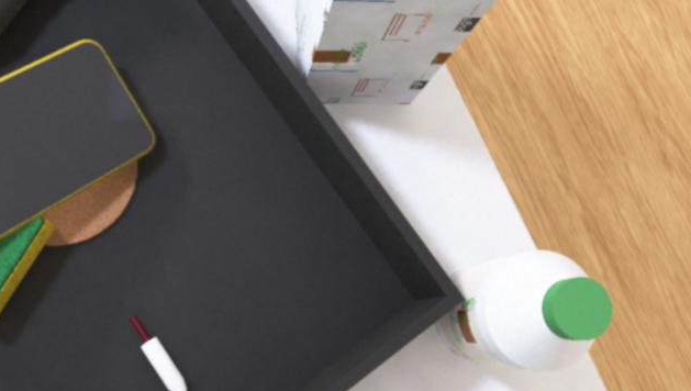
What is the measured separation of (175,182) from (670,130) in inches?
49.58

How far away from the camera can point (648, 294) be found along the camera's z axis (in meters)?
1.422

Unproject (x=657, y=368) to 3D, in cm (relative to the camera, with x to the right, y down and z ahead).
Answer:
(57.9, 32.1, 140.0)

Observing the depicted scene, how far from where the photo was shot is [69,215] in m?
0.462

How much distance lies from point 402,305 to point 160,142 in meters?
0.188

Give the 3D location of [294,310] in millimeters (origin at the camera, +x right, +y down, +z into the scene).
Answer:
(-32, 73, 477)

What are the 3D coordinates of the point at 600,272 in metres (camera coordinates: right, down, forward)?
(0.477, 0.145, 1.414)

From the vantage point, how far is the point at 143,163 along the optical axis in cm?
47.8

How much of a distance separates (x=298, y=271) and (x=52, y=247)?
0.152m

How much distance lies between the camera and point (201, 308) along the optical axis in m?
0.469

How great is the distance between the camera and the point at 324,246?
1.599ft

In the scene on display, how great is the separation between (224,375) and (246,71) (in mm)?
196

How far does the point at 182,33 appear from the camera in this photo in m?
0.497

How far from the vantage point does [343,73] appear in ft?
1.463

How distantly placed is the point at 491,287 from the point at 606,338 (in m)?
1.099

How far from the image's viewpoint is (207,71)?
49.5 cm

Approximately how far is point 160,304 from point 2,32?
0.656ft

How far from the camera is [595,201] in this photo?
1.437m
